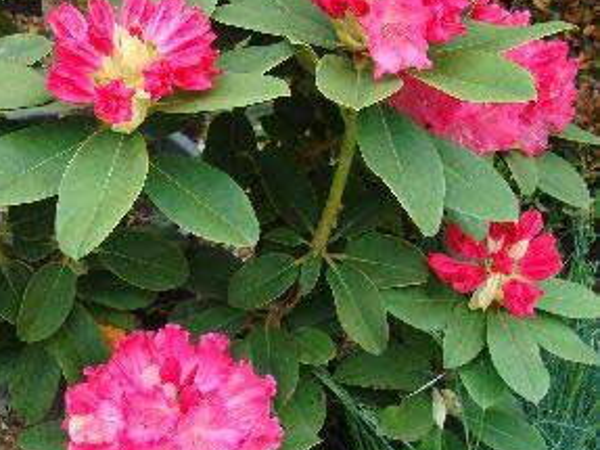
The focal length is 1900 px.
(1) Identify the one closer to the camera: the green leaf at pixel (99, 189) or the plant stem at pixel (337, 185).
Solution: The green leaf
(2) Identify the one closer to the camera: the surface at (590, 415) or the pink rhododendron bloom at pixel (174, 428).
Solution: The pink rhododendron bloom at pixel (174, 428)
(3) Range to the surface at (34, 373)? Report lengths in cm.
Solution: About 157.0 cm
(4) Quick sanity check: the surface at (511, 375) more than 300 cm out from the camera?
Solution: No
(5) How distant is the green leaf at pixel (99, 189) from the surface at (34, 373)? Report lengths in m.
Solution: About 0.359 m
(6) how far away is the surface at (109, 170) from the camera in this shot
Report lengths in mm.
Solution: About 1255 mm
